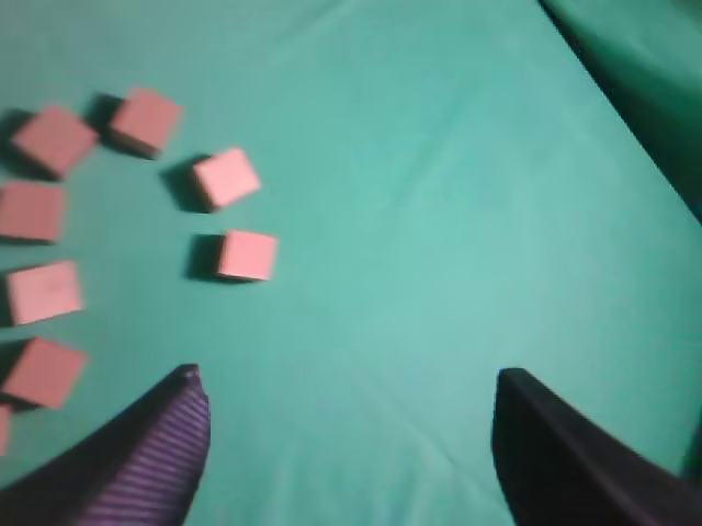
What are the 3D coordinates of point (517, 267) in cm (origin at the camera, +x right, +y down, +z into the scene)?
(13.9, 2.1, 45.7)

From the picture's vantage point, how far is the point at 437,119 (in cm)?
44.7

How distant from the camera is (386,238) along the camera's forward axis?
1.368 feet

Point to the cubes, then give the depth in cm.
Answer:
(230, 176), 35.3 cm

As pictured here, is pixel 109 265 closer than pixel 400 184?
Yes

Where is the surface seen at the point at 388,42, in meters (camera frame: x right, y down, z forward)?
(0.029, -0.164, 0.439)

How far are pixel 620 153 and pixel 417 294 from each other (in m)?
0.256

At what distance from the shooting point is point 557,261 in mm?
472

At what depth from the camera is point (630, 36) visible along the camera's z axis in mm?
475

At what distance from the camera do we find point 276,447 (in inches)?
14.55

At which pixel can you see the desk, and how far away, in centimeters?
(440, 219), 43.6 centimeters

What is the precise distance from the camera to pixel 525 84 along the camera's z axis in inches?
19.13

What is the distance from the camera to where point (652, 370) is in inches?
19.49

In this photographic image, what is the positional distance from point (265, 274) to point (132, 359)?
9.8 cm

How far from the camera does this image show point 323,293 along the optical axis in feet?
1.290

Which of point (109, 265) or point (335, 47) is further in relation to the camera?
point (335, 47)

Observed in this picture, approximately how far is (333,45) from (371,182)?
0.363 ft

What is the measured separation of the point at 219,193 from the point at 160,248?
0.054 metres

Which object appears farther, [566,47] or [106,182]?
[566,47]
